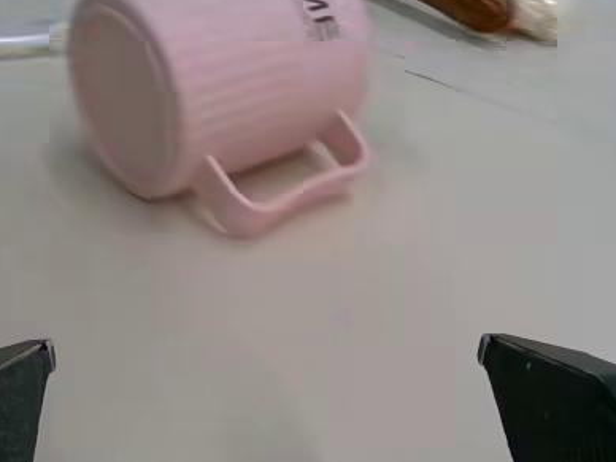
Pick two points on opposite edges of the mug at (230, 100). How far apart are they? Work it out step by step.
Physical size ≈ 11.3 cm
Endpoints: (89, 133), (367, 69)
Apparent size = √((367 − 89)² + (133 − 69)²) = 285 px
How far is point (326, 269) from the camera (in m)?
0.230
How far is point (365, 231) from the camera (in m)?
0.251
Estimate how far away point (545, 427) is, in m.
0.084
